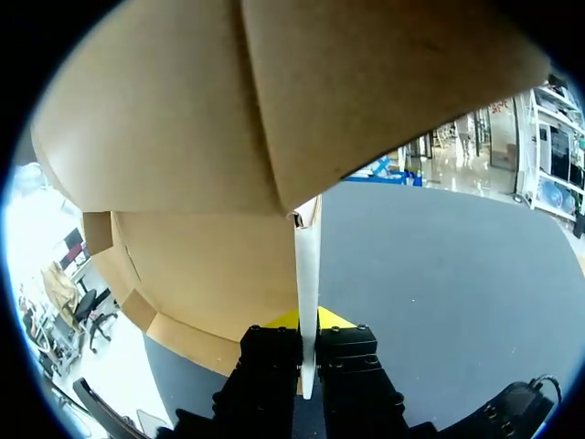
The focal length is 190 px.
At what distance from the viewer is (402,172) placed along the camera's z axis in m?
2.209

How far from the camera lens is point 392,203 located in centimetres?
42.6

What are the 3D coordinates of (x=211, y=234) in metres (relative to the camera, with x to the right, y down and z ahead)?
(-0.056, 0.000, 0.104)

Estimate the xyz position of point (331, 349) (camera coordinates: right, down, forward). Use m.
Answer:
(0.010, 0.046, 0.067)

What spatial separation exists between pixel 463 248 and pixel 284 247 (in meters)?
0.297

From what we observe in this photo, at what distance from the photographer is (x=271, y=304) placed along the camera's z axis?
11.7 cm

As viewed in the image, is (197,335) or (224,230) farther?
(197,335)

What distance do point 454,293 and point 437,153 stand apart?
515.7 centimetres

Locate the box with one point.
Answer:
[211, 155]

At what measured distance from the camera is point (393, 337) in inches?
6.38

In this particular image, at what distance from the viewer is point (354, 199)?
0.490 metres

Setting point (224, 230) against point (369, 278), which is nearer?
point (224, 230)

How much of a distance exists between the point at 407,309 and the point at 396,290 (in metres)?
0.033

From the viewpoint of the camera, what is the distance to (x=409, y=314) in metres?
0.179

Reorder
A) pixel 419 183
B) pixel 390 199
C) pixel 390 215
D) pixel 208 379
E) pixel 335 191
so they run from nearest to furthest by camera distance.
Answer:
1. pixel 208 379
2. pixel 390 215
3. pixel 390 199
4. pixel 335 191
5. pixel 419 183

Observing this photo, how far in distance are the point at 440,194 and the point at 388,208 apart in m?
0.177

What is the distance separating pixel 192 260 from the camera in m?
0.115

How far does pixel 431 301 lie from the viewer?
0.182 meters
